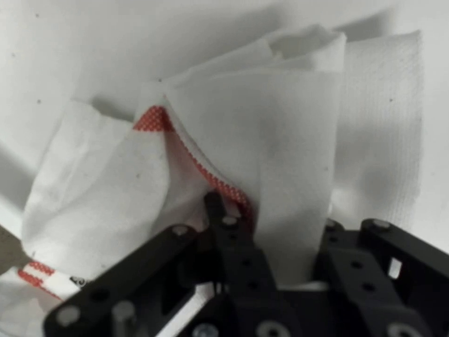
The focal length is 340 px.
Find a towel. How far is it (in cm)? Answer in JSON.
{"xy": [281, 127], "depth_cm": 12.6}
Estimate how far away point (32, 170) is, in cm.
17.4
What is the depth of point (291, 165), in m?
0.123
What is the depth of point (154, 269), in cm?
10.1
